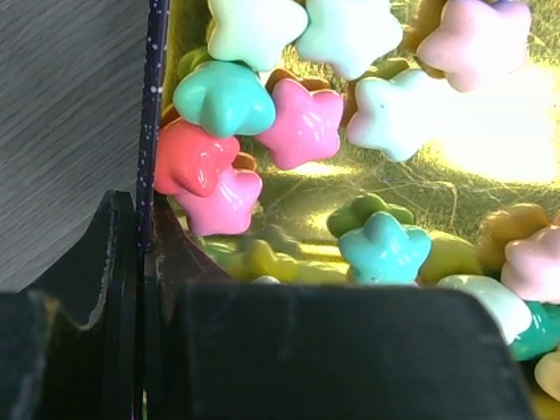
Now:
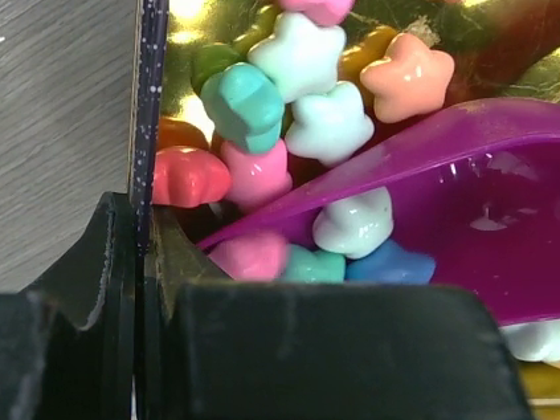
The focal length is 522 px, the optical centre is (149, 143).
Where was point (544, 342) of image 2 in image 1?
hidden
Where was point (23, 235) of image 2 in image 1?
out of view
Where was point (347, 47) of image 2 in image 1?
hidden
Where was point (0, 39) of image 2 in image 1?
out of view
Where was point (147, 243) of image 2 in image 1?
on the gripper
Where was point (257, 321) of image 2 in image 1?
on the gripper
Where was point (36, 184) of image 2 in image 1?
out of view
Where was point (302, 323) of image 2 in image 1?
on the gripper
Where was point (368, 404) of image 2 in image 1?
on the gripper
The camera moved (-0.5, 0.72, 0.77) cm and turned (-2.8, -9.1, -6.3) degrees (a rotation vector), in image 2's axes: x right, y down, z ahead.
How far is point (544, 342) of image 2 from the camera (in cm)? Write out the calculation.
Same point in image 1: hidden, so can't triangulate
Estimated depth: about 14.6 cm
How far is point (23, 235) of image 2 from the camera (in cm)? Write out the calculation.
Same point in image 1: out of view, so can't triangulate
Estimated depth: about 22.2 cm
